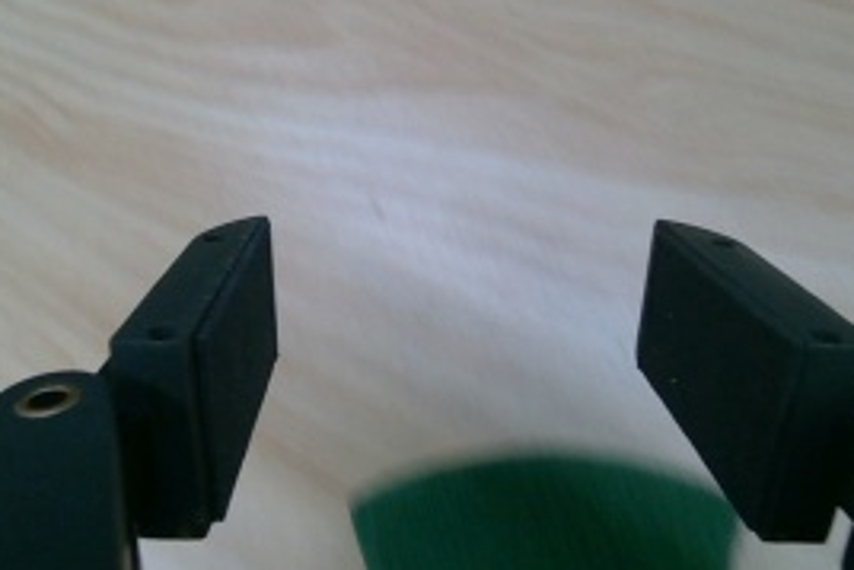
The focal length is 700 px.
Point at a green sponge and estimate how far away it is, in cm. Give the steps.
Position in the image: (543, 539)
Edges: (358, 541), (731, 541)
Span in pixels = 731 - 358 = 373 px
Actual span ≈ 7.1 cm
Distance = focal length × actual span / span in pixels = 700 × 7.1 / 373 = 13.3 cm
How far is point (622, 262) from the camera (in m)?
0.185
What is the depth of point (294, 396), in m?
0.176
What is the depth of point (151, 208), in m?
0.203
